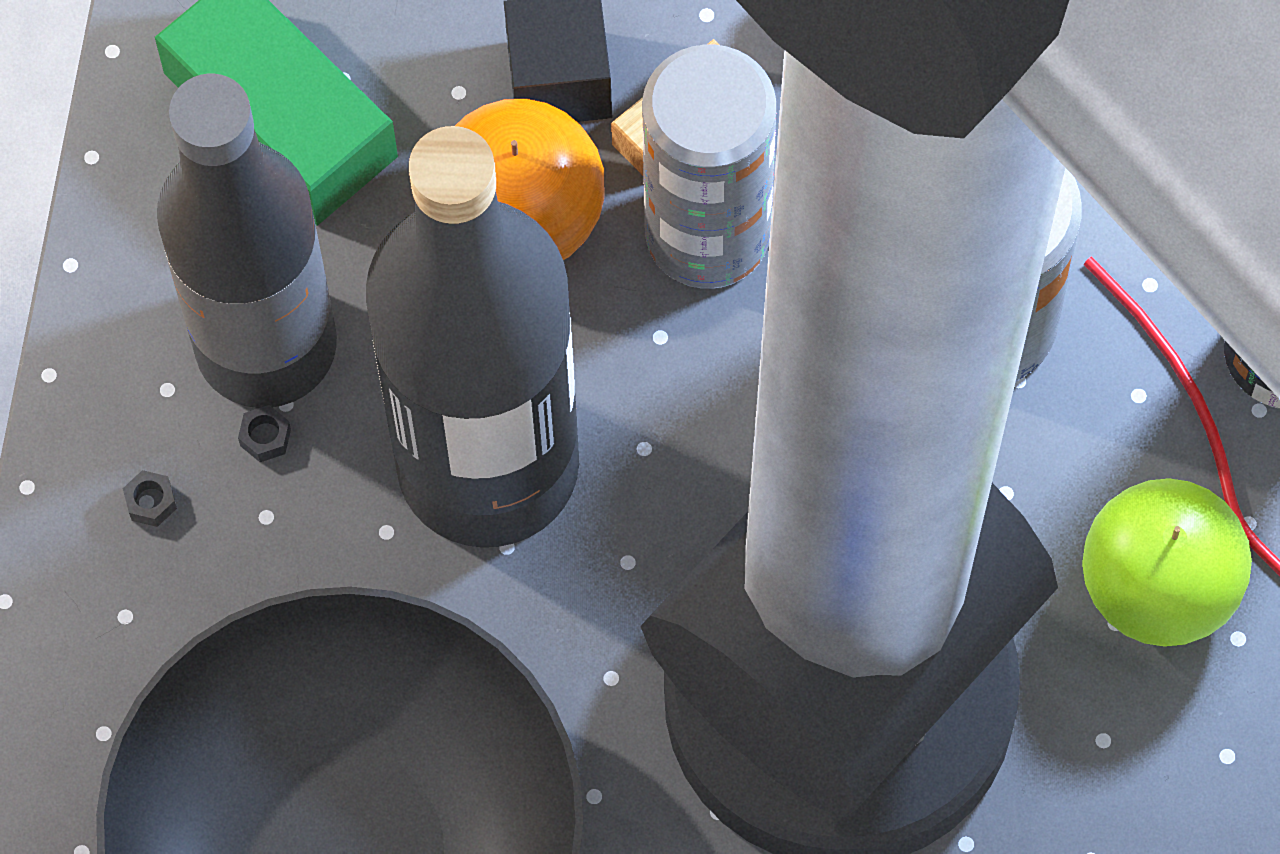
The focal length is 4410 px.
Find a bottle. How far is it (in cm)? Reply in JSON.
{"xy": [474, 352], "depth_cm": 162.8}
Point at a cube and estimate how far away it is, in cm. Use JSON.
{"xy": [560, 55], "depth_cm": 184.7}
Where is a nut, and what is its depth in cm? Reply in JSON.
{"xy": [142, 485], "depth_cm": 181.8}
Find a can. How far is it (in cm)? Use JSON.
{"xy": [708, 165], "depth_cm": 173.1}
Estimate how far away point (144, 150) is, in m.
1.878
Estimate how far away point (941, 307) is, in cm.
127.5
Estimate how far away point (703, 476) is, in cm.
182.4
